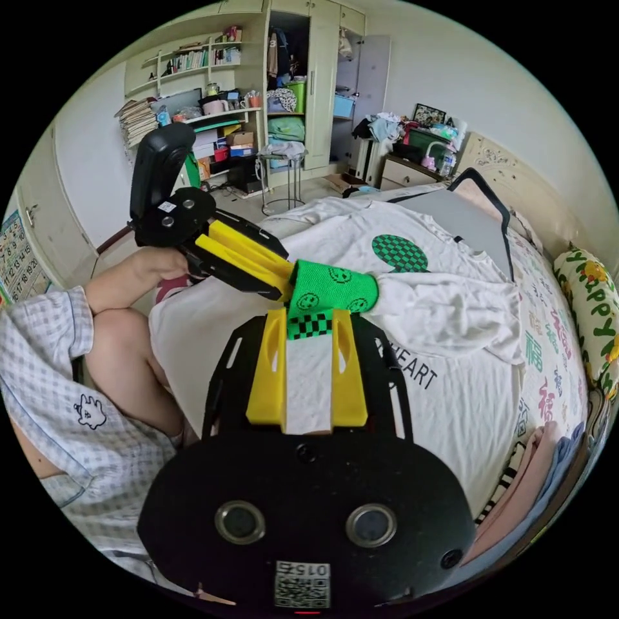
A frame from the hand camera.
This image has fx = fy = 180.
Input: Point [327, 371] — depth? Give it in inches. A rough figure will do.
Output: 8 in
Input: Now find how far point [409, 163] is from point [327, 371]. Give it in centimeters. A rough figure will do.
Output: 181 cm
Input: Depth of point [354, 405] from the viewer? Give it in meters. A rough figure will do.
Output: 0.06 m
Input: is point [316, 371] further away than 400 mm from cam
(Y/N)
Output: N
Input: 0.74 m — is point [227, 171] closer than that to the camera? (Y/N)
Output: N
